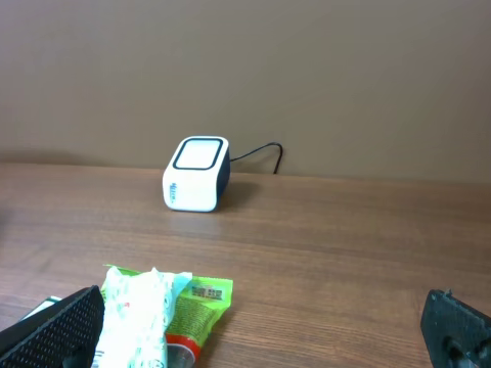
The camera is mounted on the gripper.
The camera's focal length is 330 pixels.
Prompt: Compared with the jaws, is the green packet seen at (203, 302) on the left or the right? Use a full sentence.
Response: In this image, the green packet seen at (203, 302) sits on the gripper's left.

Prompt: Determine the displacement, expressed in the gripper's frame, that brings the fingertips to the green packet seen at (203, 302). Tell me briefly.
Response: Move 5.9 cm left, 16.6 cm down and 17.1 cm forward.

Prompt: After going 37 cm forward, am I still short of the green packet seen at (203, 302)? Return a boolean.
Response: False

